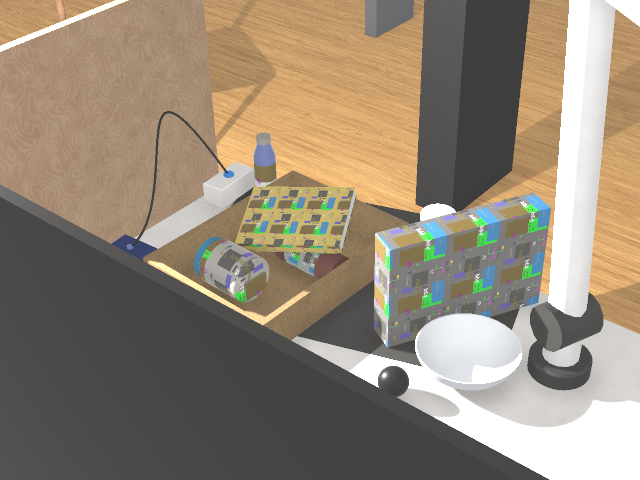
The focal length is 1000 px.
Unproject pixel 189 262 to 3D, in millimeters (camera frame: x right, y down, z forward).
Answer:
(-248, 43, 1894)

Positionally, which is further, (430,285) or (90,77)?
(90,77)

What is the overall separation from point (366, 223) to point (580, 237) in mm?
558

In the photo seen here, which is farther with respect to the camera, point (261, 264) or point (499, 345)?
point (261, 264)

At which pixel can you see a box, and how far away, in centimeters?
(459,265), 166.8 centimeters

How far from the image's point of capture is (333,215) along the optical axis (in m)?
1.830

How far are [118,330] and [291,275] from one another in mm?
580

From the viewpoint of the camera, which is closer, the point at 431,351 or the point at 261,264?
the point at 431,351

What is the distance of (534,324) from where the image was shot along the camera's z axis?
5.248ft

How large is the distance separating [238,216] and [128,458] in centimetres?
59.4

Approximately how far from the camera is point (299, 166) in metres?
3.783

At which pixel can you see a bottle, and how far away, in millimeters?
(264, 161), 2036 millimeters

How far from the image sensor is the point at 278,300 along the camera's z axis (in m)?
1.815

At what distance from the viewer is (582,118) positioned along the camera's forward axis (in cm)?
138.1

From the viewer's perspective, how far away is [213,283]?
5.924ft

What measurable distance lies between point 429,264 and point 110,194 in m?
0.759

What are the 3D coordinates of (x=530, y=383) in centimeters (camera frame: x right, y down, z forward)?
(34.5, 23.5, 163.0)

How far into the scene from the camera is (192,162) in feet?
7.311

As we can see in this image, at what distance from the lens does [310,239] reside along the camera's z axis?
1808mm
